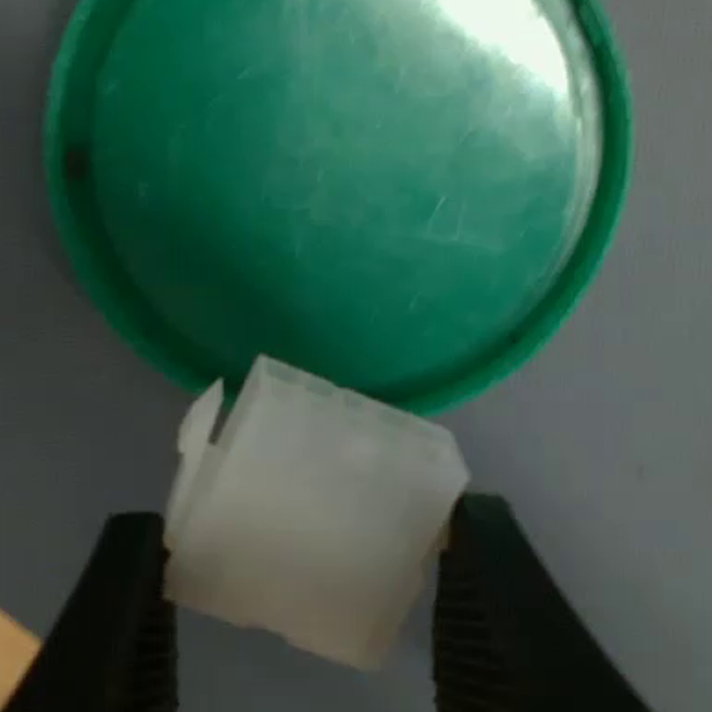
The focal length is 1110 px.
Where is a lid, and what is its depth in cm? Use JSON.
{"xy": [338, 120], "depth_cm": 17.2}
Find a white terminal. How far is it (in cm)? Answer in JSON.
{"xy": [311, 509], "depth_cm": 12.1}
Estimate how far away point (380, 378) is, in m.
0.185
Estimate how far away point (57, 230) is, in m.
0.180
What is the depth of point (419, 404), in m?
0.184
